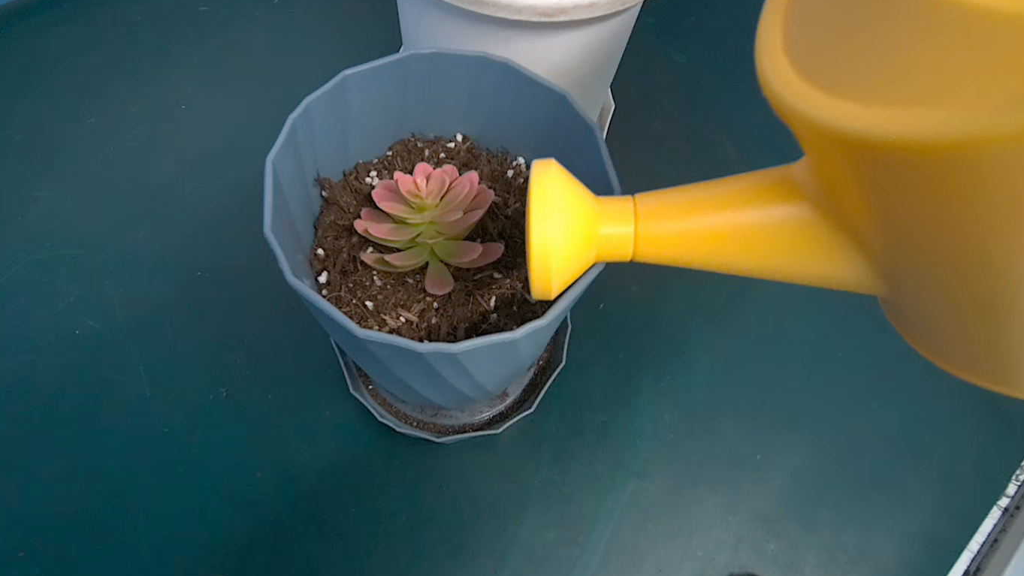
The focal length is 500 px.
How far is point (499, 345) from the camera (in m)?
0.177
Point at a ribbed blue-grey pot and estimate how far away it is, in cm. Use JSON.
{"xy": [434, 94], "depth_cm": 24.0}
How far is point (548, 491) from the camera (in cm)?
26.9
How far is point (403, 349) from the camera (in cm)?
17.3
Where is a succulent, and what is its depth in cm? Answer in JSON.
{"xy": [434, 203], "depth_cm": 21.7}
